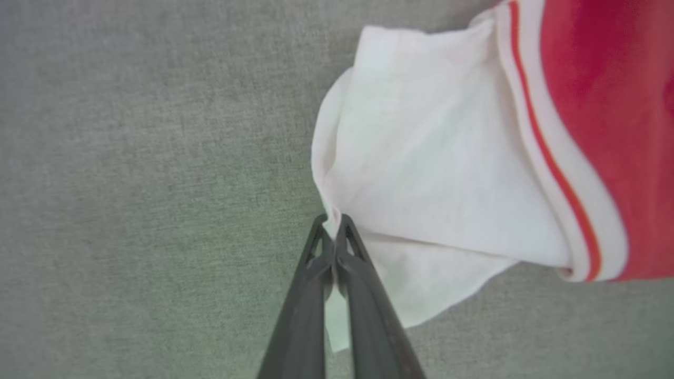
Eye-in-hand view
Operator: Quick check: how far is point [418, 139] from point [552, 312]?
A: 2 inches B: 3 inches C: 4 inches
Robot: C: 4 inches
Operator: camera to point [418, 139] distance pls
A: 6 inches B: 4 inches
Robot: B: 4 inches
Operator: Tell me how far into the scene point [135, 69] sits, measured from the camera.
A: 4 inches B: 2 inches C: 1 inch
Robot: A: 4 inches
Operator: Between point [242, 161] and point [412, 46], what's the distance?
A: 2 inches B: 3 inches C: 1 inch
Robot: B: 3 inches
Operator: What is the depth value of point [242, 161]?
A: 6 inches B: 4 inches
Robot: B: 4 inches
